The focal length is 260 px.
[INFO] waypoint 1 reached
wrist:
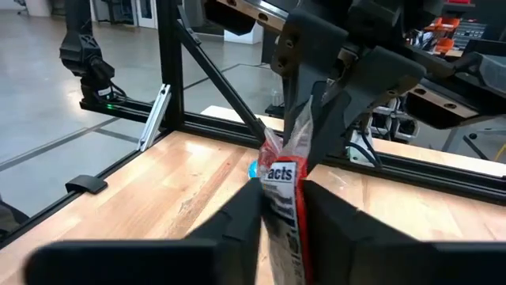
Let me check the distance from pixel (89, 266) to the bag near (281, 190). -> 6.5 centimeters or so.
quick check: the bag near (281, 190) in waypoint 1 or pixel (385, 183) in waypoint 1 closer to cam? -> That would be the bag near (281, 190) in waypoint 1.
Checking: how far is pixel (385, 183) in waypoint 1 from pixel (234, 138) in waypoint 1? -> About 31.0 centimeters apart.
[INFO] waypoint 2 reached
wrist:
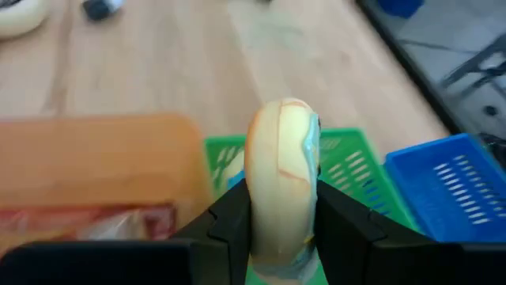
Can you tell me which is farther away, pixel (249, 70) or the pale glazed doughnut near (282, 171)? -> That would be pixel (249, 70).
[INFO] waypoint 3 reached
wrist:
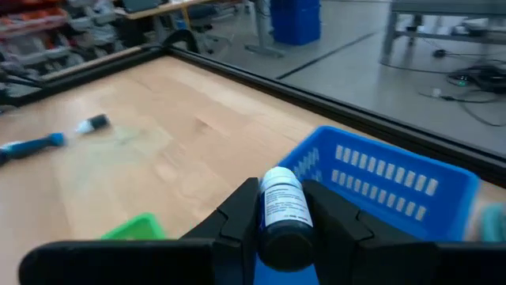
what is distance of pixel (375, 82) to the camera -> 217.1 centimeters from the camera.
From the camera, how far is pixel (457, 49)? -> It's 247.4 centimeters away.
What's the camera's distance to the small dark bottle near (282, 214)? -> About 7.7 centimeters from the camera.
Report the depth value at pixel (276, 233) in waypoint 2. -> It's 8.2 centimeters away.
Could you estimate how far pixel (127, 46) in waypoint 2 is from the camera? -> Roughly 27.3 centimeters.
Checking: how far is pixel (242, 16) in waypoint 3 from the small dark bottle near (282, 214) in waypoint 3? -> My estimate is 530.4 centimeters.
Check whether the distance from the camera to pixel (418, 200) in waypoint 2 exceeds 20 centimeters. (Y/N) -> Y.
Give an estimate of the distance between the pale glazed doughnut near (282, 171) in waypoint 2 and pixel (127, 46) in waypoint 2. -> Approximately 26.6 centimeters.
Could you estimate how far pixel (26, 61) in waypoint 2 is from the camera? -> 22.6 centimeters from the camera.
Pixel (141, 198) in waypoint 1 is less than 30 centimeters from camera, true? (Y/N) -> N.
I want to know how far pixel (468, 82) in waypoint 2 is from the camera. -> That's 255.4 centimeters.
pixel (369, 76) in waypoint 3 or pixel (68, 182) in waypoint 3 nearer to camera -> Pixel (68, 182) in waypoint 3, I think.
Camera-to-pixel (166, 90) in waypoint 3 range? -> Looks like 47.7 centimeters.
